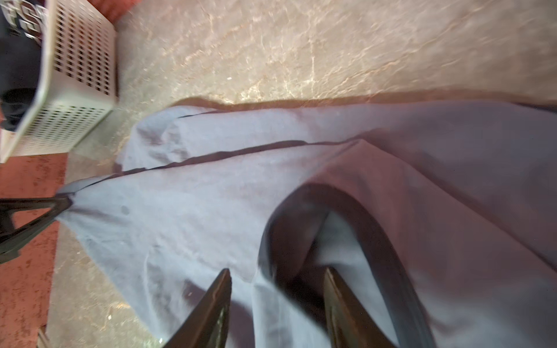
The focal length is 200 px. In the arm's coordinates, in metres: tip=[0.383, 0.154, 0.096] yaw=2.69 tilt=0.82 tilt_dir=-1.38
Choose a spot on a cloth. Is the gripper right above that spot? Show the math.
Cloth: at (447, 168)
Where the gripper would land: (315, 254)
Error right in the picture ~ 0.083 m
Error up in the picture ~ 0.055 m
Picture right, in the arm's axes = (cos(yaw), sin(yaw)) = (cos(2.69), sin(2.69)) = (-0.900, 0.436)
Picture up, in the arm's axes = (-sin(yaw), cos(yaw)) = (-0.436, -0.900)
Move = error right * picture right + error up * picture up = 0.083 * (-0.900, 0.436) + 0.055 * (-0.436, -0.900) = (-0.099, -0.013) m
Target = tip + move = (0.383, 0.154) + (-0.099, -0.013) = (0.284, 0.141) m
Length of the move = sqrt((-0.099)**2 + (-0.013)**2) = 0.100 m
Lined up (within 0.02 m)? 0.100 >= 0.02, so no
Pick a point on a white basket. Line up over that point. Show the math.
White basket: at (74, 99)
Where the gripper would land: (315, 254)
Error right in the picture ~ -0.394 m
Error up in the picture ~ 0.197 m
Picture right, in the arm's axes = (cos(yaw), sin(yaw)) = (cos(2.69), sin(2.69)) = (-0.900, 0.436)
Picture up, in the arm's axes = (-sin(yaw), cos(yaw)) = (-0.436, -0.900)
Move = error right * picture right + error up * picture up = -0.394 * (-0.900, 0.436) + 0.197 * (-0.436, -0.900) = (0.269, -0.349) m
Target = tip + move = (0.383, 0.154) + (0.269, -0.349) = (0.652, -0.195) m
Length of the move = sqrt(0.269**2 + (-0.349)**2) = 0.441 m
Already lined up (within 0.02 m)? 0.441 >= 0.02, so no
